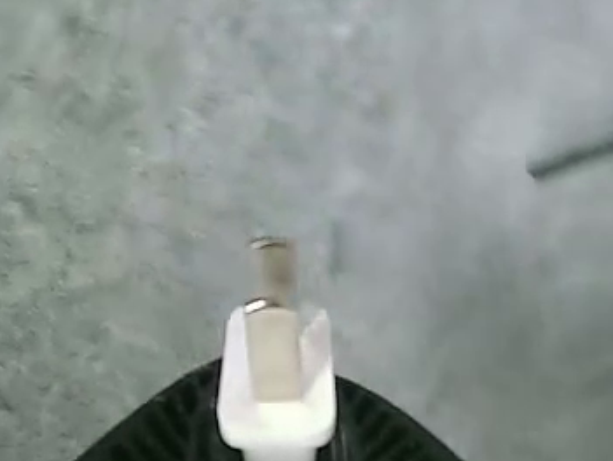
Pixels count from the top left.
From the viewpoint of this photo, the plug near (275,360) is 0.109m away.
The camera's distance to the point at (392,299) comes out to 0.225m.
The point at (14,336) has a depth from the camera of 0.230m.
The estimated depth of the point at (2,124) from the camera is 0.206m.
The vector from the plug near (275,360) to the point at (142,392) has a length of 0.141m.
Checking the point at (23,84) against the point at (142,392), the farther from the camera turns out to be the point at (142,392).
